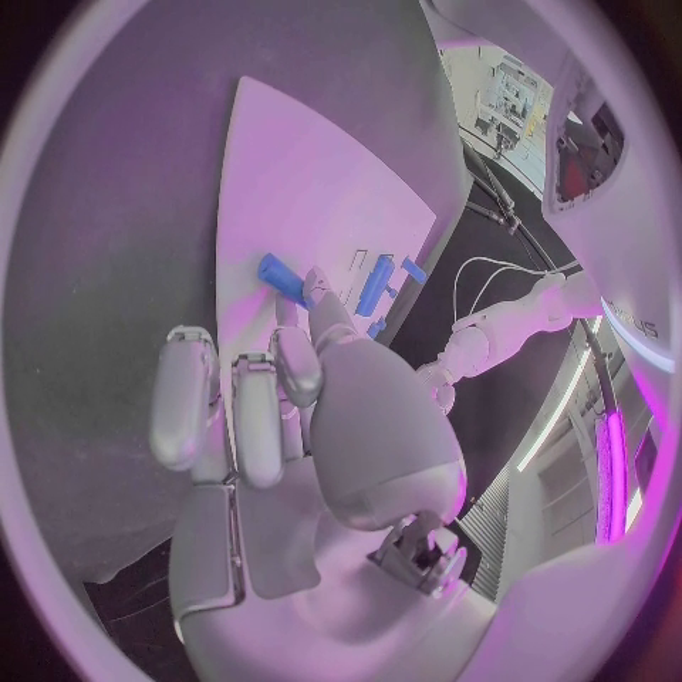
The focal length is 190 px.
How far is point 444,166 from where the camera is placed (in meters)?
0.23

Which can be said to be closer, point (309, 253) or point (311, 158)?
point (311, 158)

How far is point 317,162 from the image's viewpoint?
9.6 centimetres

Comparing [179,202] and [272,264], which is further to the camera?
[272,264]

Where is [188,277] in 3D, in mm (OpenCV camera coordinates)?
(-78, -27, 83)

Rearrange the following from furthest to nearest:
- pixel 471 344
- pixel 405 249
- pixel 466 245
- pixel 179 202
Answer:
pixel 466 245 > pixel 471 344 > pixel 405 249 > pixel 179 202

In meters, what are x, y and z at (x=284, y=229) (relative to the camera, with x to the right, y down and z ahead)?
(-0.031, -0.056, 0.110)

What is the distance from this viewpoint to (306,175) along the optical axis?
0.10 m

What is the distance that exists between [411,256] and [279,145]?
1.025 ft

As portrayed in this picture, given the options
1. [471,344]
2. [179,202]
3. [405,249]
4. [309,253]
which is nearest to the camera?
[179,202]

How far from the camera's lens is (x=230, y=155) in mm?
62

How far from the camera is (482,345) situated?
34.2 cm

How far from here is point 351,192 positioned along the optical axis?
0.13 metres

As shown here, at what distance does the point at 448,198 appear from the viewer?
330mm

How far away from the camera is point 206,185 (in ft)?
0.21

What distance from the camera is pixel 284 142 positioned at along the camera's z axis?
0.249 ft

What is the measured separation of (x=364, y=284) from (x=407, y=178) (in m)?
0.11

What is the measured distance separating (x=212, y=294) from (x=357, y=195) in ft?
0.40

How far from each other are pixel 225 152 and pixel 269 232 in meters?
0.04

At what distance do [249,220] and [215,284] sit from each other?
37 millimetres

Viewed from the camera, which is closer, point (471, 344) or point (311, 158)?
point (311, 158)

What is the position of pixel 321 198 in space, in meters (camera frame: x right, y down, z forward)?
(-0.008, -0.077, 0.116)

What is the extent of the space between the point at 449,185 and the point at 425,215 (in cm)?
11.3
